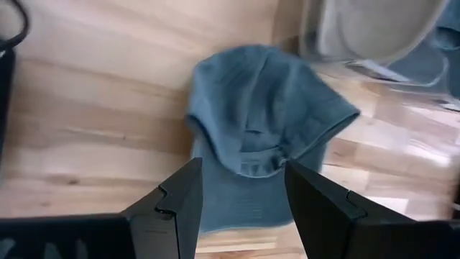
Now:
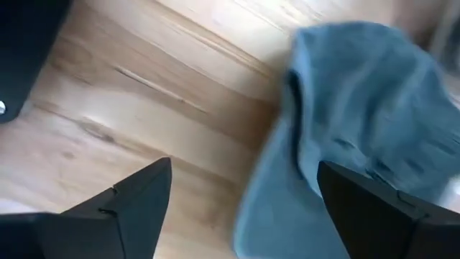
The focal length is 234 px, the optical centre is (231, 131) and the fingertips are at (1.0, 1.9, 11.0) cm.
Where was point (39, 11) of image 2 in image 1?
out of view
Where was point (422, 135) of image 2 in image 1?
[309, 111]
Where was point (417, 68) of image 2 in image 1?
[291, 70]
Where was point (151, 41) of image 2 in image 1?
[84, 100]
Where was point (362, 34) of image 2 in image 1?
[245, 56]
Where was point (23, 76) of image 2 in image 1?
out of view
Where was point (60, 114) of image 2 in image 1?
[28, 176]
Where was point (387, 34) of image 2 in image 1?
[264, 52]
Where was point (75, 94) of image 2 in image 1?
[34, 158]
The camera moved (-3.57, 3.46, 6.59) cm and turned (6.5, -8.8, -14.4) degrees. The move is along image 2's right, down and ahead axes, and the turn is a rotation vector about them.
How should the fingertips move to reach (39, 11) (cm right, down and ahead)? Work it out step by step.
In image 1: out of view, so can't triangulate
Estimated depth ≈ 14.3 cm
Right of the camera ≈ -11.9 cm
Down from the camera ≈ -7.4 cm
From the fingertips = (right, down, depth) - fingertips = (-11.9, -7.4, 14.3) - (1.0, 1.9, 11.0) = (-12.9, -9.3, 3.3) cm
Would the fingertips close on that exact spot? no
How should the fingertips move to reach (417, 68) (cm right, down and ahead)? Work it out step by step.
In image 1: (291, 70)
Lens distortion: small
Corrected for the turn = (291, 70) rotated by (-6.5, 8.8, 14.4) degrees = (340, 117)
Shift in x = 340 - 417 = -77 px
Pixels from centre = 340 - 231 = 109 px
Depth = (focal length · move right - pixels from centre · move ahead) / shift = (234 · (-3.57) - 109 · 6.59) / (-77) = (-835.38 - 718.31) / (-77) = -1553.69 / (-77) = 20.2 cm
Right of the camera ≈ 16.3 cm
Down from the camera ≈ -5.5 cm
From the fingertips = (right, down, depth) - fingertips = (16.3, -5.5, 20.2) - (1.0, 1.9, 11.0) = (15.3, -7.4, 9.2) cm
Would the fingertips close on that exact spot? no
